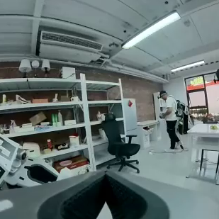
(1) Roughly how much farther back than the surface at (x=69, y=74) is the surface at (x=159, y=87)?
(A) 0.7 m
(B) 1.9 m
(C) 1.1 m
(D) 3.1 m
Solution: D
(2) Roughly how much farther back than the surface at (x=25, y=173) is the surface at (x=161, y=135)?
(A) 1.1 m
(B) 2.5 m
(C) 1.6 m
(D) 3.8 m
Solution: D
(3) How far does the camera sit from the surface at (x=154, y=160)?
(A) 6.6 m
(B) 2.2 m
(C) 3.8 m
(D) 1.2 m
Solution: B
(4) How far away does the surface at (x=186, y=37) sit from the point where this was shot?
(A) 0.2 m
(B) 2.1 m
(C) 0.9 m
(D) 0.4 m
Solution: B
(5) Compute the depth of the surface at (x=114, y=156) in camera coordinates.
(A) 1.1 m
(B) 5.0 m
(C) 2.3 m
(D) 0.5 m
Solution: C
